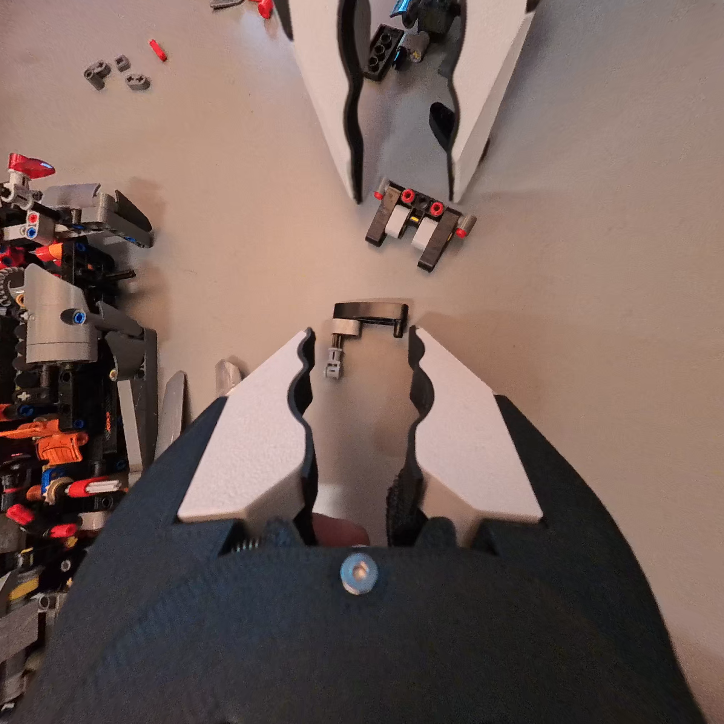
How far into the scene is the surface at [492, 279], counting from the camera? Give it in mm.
157
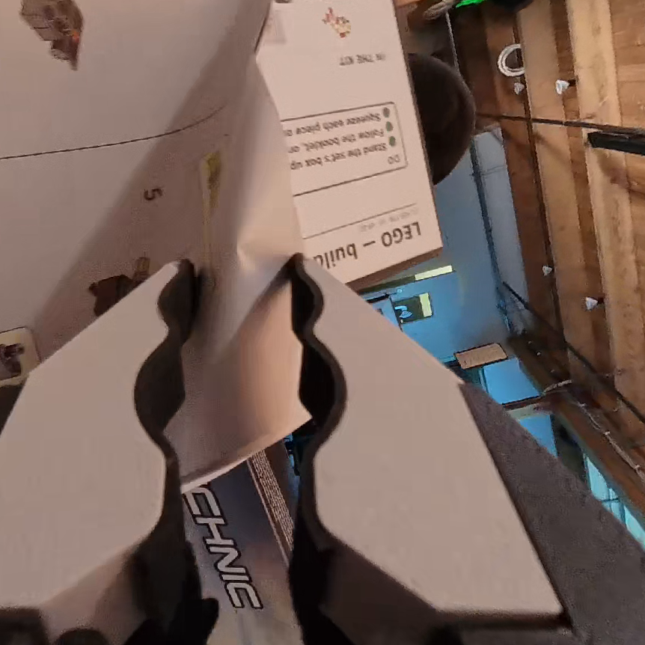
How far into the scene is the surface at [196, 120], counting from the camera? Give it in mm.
205
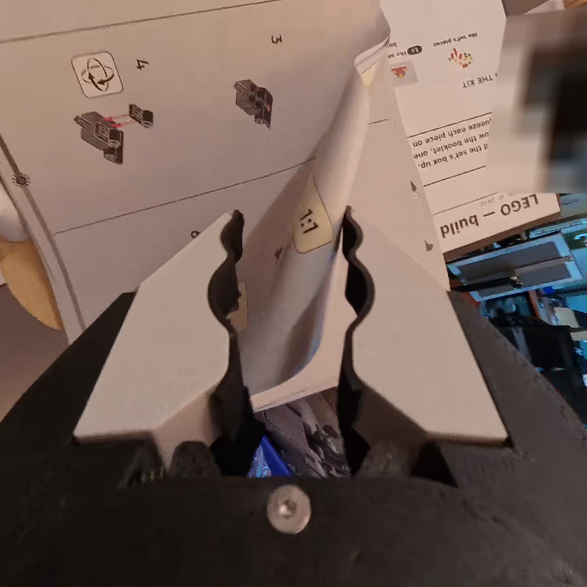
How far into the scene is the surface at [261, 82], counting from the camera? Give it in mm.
172
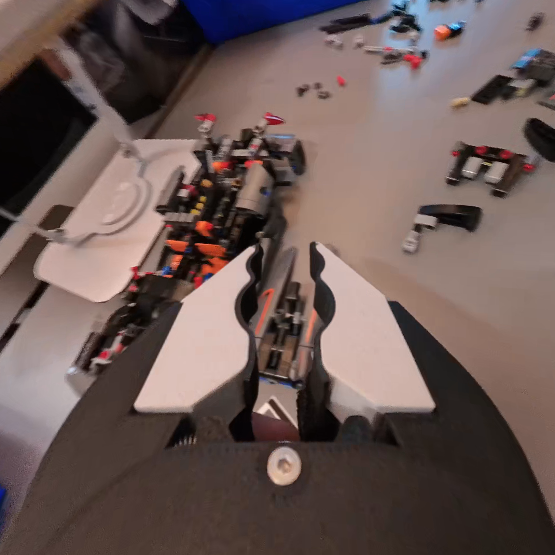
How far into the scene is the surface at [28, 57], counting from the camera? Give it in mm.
215
